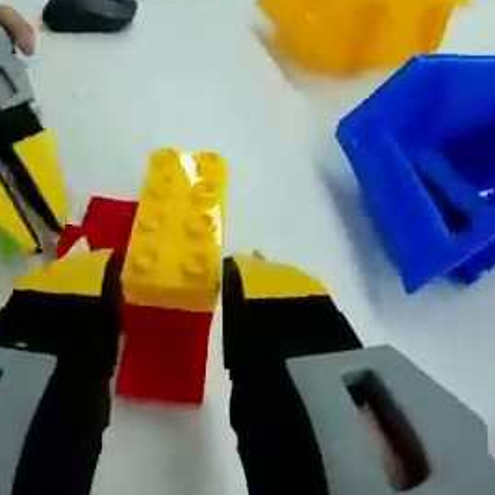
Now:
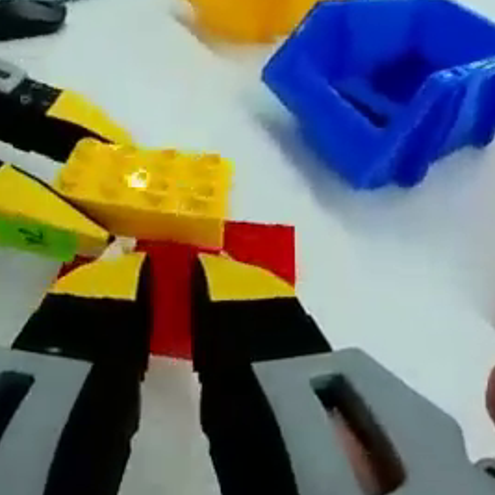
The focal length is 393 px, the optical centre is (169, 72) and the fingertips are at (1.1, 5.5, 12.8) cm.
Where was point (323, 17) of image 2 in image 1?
[416, 75]
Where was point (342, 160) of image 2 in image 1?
[404, 258]
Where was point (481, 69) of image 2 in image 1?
out of view
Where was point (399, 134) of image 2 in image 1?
[475, 245]
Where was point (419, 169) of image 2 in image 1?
[482, 271]
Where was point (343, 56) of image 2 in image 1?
[428, 121]
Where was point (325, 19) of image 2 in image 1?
[417, 77]
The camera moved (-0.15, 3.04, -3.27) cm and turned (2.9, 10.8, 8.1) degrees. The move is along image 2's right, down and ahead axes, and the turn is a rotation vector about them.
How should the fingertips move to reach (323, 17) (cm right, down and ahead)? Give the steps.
In image 1: (416, 75)
Lens distortion: large, but it mostly cancels out here
With the camera's turn undone = (416, 75) rotated by (-2.9, -10.8, -8.1) degrees = (322, 67)
Disparity in y = 67 - 17 = 50 px
Pixels from centre = 67 - 72 = -5 px
Depth = (focal length * move down - pixels from centre * move ahead) / disparity = (393 * 3.04 - (-5) * (-3.27)) / 50 = (1194.72 - 16.35) / 50 = 1178.37 / 50 = 23.6 cm
Right of the camera: about 9.9 cm
Down from the camera: about -3.5 cm
From the fingertips = (right, down, depth) - fingertips = (9.9, -3.5, 23.6) - (1.1, 5.5, 12.8) = (8.8, -9.0, 10.8) cm
Between the fingers? no
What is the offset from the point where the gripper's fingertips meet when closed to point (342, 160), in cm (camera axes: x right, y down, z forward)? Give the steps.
In image 1: (404, 258)
Lens distortion: too large to triangulate
Depth by eye: about 18.5 cm
Right of the camera: about 8.9 cm
Down from the camera: about 4.6 cm
From the fingertips = (right, down, depth) - fingertips = (8.9, 4.6, 18.5) - (1.1, 5.5, 12.8) = (7.8, -0.9, 5.7) cm
Between the fingers? no
